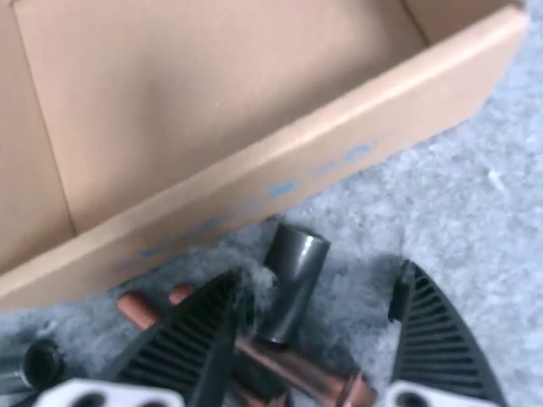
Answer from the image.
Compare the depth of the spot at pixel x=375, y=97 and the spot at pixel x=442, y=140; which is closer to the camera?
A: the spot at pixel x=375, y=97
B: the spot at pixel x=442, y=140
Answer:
A: the spot at pixel x=375, y=97
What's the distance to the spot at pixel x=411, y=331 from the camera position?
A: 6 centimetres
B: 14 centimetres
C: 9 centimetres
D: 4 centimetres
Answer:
C: 9 centimetres
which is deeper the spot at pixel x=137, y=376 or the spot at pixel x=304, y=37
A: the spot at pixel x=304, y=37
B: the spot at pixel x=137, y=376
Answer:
A: the spot at pixel x=304, y=37
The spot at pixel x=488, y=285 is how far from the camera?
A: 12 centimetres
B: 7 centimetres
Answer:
A: 12 centimetres
